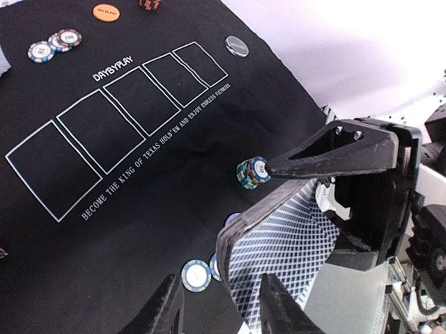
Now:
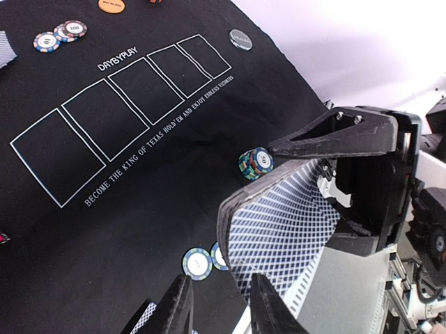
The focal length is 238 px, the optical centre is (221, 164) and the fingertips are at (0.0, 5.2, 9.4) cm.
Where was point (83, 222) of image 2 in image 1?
[81, 236]
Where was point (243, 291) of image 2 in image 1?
[243, 314]
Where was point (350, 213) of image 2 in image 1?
[350, 228]
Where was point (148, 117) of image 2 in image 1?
[144, 128]
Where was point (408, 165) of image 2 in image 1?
[409, 179]
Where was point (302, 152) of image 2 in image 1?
[301, 172]
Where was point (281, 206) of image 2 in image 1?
[280, 228]
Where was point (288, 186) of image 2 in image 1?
[288, 208]
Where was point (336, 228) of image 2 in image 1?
[336, 244]
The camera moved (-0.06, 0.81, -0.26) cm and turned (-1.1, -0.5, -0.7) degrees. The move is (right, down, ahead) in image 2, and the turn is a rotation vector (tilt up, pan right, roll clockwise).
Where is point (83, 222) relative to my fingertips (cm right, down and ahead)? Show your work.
Same point in image 1: (81, 236)
Lens distortion: too large to triangulate
Depth by eye ≈ 21.2 cm
Right of the camera ≈ -14.1 cm
Down from the camera ≈ 6.0 cm
From the fingertips = (right, down, depth) - fingertips = (-14.1, 6.0, 21.2) - (0.0, 5.2, 9.4) = (-14.1, 0.8, 11.8) cm
Between the fingers? no
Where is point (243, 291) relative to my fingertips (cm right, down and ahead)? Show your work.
Same point in image 1: (243, 314)
Lens distortion: too large to triangulate
Depth by eye ≈ 9.5 cm
Right of the camera ≈ 1.0 cm
Down from the camera ≈ 5.7 cm
From the fingertips = (right, down, depth) - fingertips = (1.0, 5.7, 9.5) - (0.0, 5.2, 9.4) = (1.0, 0.5, 0.1) cm
Between the fingers? yes
